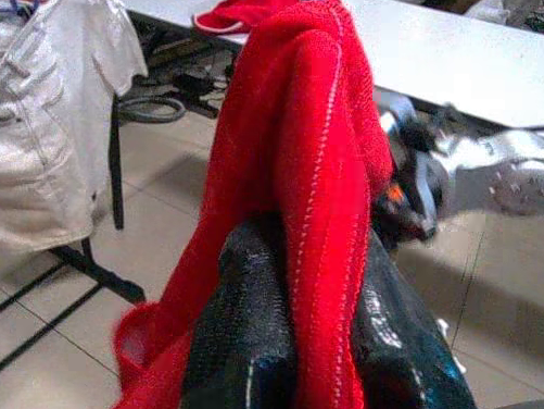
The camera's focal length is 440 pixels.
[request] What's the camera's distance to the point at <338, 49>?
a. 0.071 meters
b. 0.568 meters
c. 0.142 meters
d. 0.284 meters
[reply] a
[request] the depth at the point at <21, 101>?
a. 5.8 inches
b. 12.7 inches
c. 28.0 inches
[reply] c
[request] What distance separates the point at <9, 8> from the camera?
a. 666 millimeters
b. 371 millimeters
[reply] a
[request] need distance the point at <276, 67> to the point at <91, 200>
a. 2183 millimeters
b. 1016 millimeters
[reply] b
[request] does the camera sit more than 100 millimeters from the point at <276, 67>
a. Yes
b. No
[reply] b
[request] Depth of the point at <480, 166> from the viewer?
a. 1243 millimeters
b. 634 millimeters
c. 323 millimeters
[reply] c
